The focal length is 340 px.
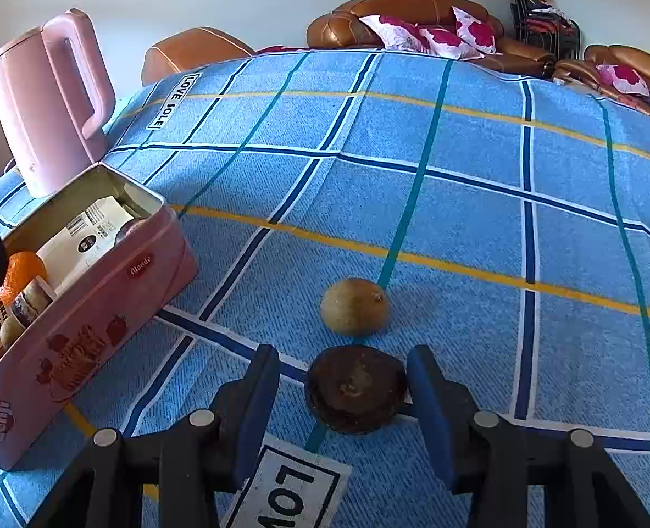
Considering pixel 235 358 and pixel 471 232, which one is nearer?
pixel 235 358

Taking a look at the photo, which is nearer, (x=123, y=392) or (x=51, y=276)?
(x=123, y=392)

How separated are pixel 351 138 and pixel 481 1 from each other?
373.6cm

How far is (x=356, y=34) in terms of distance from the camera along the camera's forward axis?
1.85 m

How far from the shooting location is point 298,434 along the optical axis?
12.0 cm

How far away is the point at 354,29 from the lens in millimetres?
1843

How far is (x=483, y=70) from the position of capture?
0.26m

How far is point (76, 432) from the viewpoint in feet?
0.39

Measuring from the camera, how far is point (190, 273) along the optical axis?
0.18m

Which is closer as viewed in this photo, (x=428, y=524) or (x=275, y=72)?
(x=428, y=524)

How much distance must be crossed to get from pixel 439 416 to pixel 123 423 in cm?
13.7

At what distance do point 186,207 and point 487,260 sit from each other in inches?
8.11

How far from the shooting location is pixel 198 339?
0.506 ft

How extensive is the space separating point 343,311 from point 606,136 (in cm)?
26.7

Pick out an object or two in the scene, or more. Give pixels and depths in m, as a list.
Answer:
- pink tin (79, 327): 0.131 m
- blue checked tablecloth (502, 151): 0.220 m
- yellowish-brown fruit (355, 306): 0.137 m
- dark brown round fruit (356, 396): 0.110 m

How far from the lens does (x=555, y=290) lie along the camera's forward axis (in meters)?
0.15

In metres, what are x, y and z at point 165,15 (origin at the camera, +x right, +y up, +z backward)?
(-1.021, 1.544, -1.503)

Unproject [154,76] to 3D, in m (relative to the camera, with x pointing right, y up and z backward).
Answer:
(-0.693, 0.748, -1.071)
